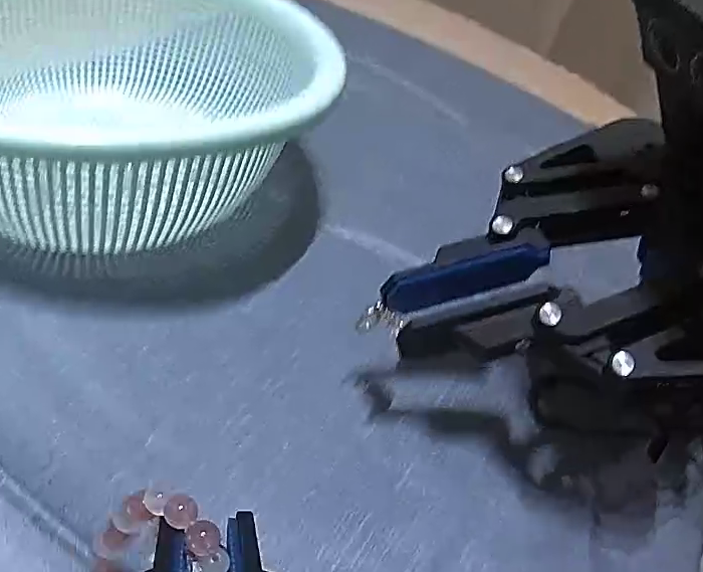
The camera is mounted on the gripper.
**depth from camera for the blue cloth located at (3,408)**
16.9 cm

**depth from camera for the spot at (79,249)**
21.8 cm

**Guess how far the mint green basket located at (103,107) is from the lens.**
30.3 cm

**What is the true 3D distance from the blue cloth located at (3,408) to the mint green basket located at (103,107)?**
19.3 cm

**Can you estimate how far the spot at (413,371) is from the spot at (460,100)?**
28.7 cm

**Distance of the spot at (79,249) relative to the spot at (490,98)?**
37.8 cm

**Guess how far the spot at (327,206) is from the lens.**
30.5 cm

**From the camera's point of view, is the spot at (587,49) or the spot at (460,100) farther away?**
The spot at (587,49)

